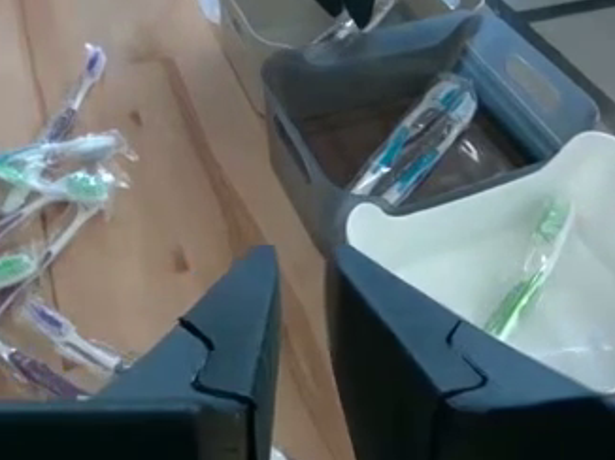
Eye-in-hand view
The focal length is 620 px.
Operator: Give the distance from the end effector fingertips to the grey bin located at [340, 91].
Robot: The grey bin located at [340, 91] lies roughly 378 millimetres from the fingertips.
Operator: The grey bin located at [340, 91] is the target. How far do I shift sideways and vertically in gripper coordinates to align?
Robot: To center the grey bin located at [340, 91] on the tool axis, the gripper moves 55 millimetres to the right and 53 millimetres down.
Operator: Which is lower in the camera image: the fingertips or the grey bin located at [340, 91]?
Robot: The fingertips are lower in the camera image.
